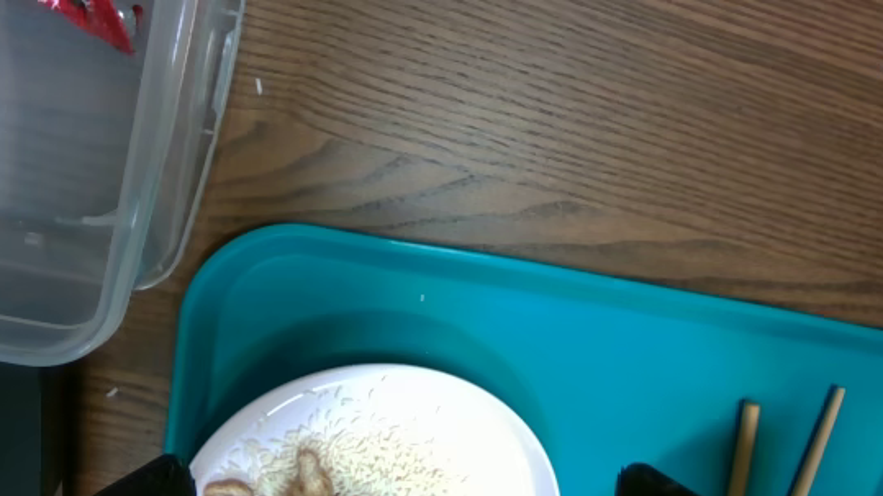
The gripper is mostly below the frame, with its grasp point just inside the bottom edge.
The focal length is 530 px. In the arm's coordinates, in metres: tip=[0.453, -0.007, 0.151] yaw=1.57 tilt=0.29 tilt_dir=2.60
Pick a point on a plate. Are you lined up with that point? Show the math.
Plate: pixel (407, 411)
Spot straight below the gripper: (353, 300)
Error right in the image ≈ 0.024 m
Error up in the image ≈ -0.052 m
Image right, in the arm's axes = (cos(yaw), sin(yaw)) = (cos(1.57), sin(1.57)) = (0.001, 1.000)
Image up, in the arm's axes = (-sin(yaw), cos(yaw)) = (-1.000, 0.001)
Move = error right · image right + error up · image up = 0.024 · (0.001, 1.000) + (-0.052) · (-1.000, 0.001) = (0.052, 0.024) m
Target = tip + move = (0.453, -0.007) + (0.052, 0.024) = (0.505, 0.017) m
Length of the move = √(0.052² + 0.024²) = 0.057 m
Lined up (within 0.02 m)? 0.057 ≥ 0.02, so no
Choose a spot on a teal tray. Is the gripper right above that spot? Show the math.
Teal tray: pixel (624, 362)
Spot straight below the gripper: (353, 300)
Error right in the image ≈ 0.138 m
Error up in the image ≈ -0.035 m
Image right, in the arm's axes = (cos(yaw), sin(yaw)) = (cos(1.57), sin(1.57)) = (0.001, 1.000)
Image up, in the arm's axes = (-sin(yaw), cos(yaw)) = (-1.000, 0.001)
Move = error right · image right + error up · image up = 0.138 · (0.001, 1.000) + (-0.035) · (-1.000, 0.001) = (0.035, 0.138) m
Target = tip + move = (0.453, -0.007) + (0.035, 0.138) = (0.488, 0.131) m
Length of the move = √(0.035² + 0.138²) = 0.142 m
Lined up (within 0.02 m)? 0.142 ≥ 0.02, so no
